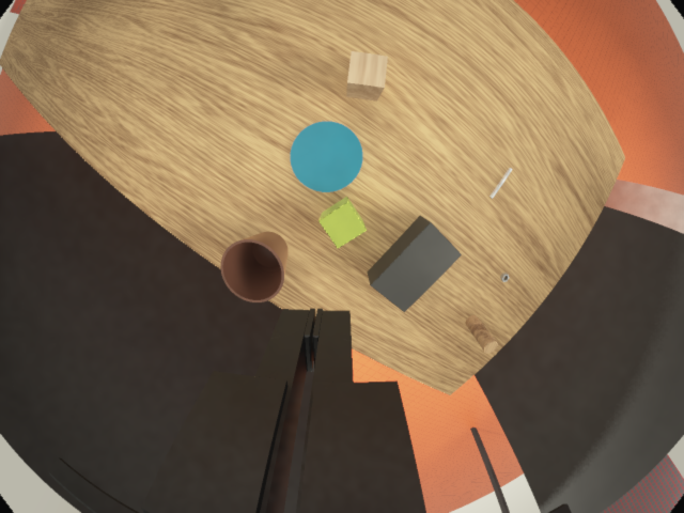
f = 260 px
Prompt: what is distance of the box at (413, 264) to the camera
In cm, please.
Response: Close to 30.5 centimeters.

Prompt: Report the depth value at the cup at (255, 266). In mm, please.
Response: Somewhere near 338 millimeters.

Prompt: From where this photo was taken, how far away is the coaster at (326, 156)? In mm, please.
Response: 302 millimeters, roughly.

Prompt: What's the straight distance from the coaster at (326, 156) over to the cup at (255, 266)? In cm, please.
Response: About 17.2 centimeters, straight-line.

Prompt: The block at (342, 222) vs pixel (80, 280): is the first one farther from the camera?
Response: no

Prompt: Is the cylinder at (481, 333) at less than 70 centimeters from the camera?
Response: yes

